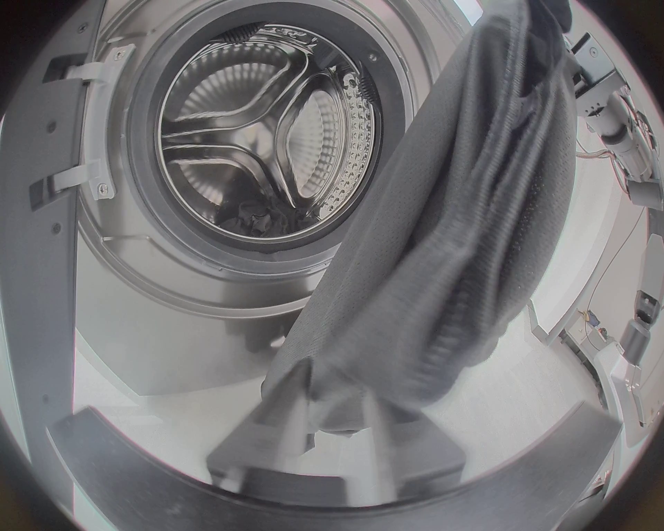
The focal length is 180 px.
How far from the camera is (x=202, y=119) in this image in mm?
253

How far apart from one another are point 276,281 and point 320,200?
36.5 cm

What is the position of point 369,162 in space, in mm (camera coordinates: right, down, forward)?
(65, -172, 274)

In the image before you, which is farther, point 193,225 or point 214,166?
point 214,166

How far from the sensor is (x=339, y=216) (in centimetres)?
30.5

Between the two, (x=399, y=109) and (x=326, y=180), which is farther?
(x=326, y=180)

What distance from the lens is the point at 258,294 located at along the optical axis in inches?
8.78

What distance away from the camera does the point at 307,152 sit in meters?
0.43

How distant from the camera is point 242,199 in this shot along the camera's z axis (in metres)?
0.41

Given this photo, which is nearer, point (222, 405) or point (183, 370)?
point (183, 370)

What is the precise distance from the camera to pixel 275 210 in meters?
0.34

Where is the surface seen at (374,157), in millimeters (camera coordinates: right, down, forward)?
(70, -176, 263)

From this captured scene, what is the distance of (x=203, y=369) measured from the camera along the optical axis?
0.24 meters

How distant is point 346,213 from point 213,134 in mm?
333

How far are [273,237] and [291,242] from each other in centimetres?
3.2

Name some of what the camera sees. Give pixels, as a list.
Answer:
- garment (442, 241)

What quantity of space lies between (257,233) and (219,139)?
24.0 cm

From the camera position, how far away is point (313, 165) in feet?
1.51
